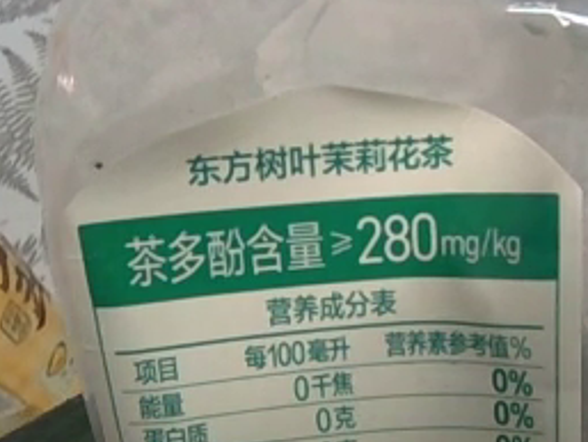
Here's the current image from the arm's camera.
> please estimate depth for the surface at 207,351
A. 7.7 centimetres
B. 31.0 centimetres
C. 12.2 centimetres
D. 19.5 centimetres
A. 7.7 centimetres
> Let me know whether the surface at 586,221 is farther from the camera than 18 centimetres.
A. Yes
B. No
B. No
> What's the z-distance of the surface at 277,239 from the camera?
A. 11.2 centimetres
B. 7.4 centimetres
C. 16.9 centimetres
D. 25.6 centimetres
B. 7.4 centimetres
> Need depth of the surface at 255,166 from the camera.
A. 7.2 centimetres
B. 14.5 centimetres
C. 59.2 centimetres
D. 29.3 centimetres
A. 7.2 centimetres
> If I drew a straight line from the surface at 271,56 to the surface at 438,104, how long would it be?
1.4 centimetres
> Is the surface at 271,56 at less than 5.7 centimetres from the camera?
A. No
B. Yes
A. No
